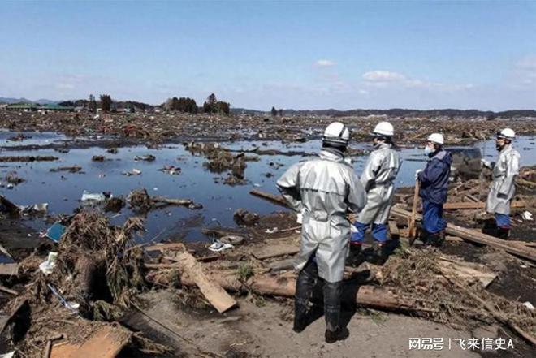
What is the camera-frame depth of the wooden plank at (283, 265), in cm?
581.6
